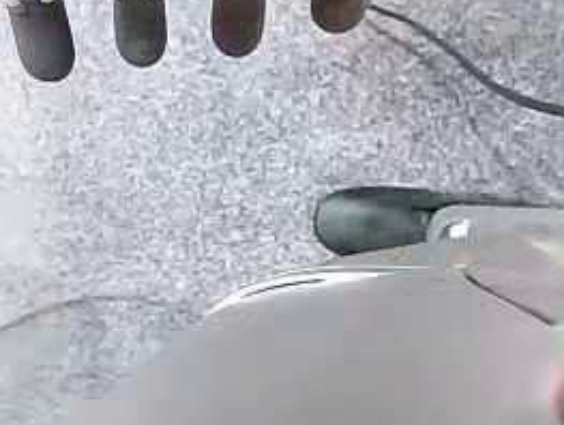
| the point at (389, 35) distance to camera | 650 millimeters. |
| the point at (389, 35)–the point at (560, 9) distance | 144 millimeters. |
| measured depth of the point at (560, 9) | 638 millimeters. |
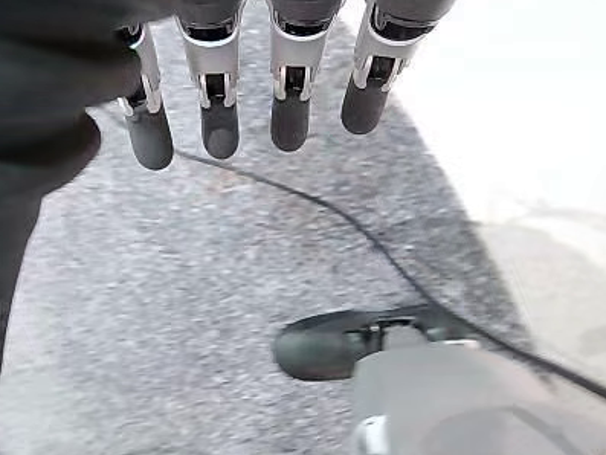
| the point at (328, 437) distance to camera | 546 millimeters. |
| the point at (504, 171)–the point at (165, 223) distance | 394 millimeters. |
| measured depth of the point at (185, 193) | 590 millimeters. |
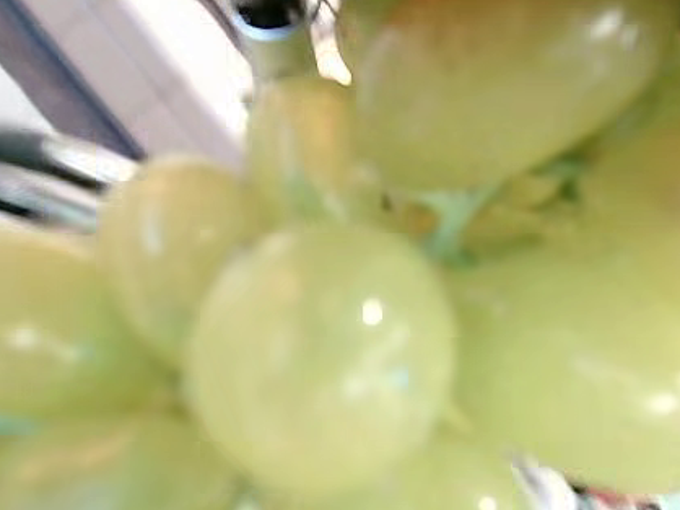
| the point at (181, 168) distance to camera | 84 millimeters. |
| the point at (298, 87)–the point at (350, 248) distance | 27 millimeters. |
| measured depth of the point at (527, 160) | 64 millimeters. |
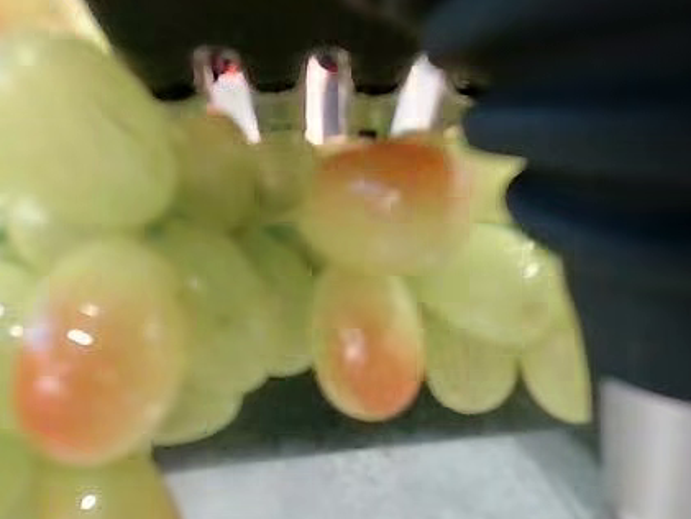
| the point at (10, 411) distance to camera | 85 millimeters. |
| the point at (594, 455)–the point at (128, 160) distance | 133 millimeters. |
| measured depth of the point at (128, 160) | 93 millimeters. |
